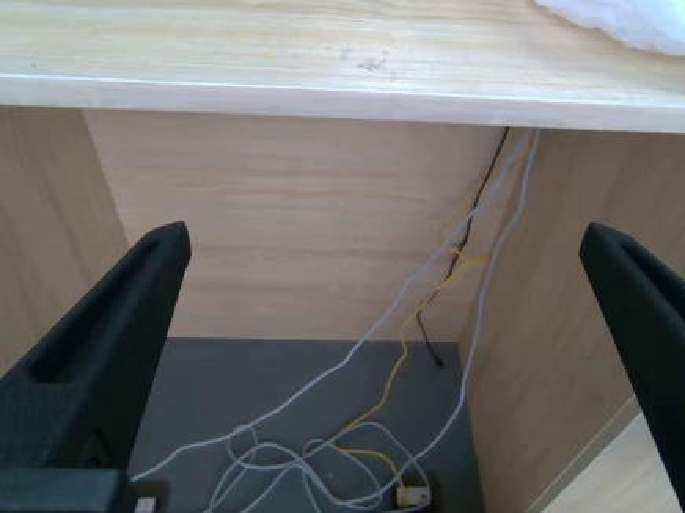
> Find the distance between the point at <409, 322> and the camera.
124.4 centimeters
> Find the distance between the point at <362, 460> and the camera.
110.6 centimeters
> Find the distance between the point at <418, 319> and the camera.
123.2 centimeters
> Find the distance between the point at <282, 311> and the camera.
122.0 centimeters
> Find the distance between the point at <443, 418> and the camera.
117.5 centimeters
